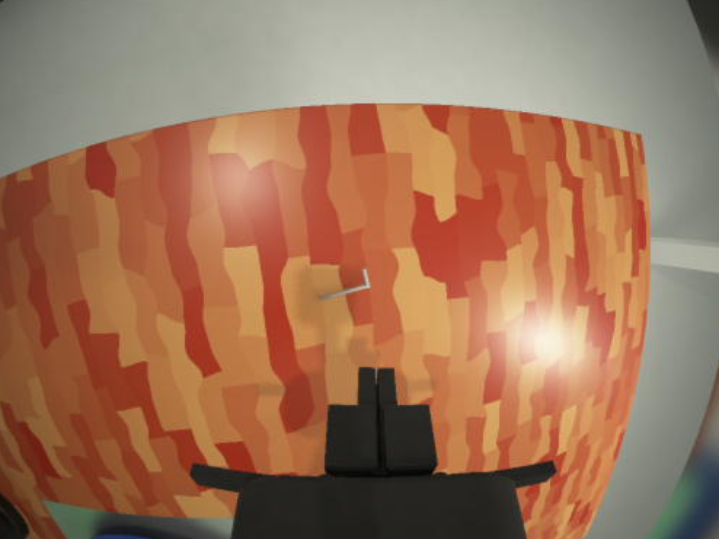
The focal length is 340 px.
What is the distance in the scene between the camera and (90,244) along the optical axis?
0.643 ft

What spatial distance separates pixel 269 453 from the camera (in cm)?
24.8

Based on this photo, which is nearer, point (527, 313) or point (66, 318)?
point (66, 318)

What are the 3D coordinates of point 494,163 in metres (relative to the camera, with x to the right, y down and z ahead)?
(0.115, -0.090, 0.265)

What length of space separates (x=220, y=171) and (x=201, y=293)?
87 millimetres

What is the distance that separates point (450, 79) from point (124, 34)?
45.34 inches

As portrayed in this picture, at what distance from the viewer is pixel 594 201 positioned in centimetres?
30.1

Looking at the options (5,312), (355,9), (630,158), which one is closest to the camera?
(5,312)

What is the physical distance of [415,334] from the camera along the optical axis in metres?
0.265

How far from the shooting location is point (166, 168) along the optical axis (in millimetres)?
205

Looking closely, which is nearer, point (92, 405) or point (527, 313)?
point (92, 405)

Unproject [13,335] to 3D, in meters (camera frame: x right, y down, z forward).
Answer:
(-0.300, 0.058, 0.180)

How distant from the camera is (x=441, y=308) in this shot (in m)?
0.268

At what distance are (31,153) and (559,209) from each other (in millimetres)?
1418

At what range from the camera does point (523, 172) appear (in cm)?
27.3

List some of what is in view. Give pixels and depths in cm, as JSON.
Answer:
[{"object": "hex key", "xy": [350, 290], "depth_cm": 24.4}]

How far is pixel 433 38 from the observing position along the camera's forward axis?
3.288 ft

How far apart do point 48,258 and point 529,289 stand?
0.415 metres
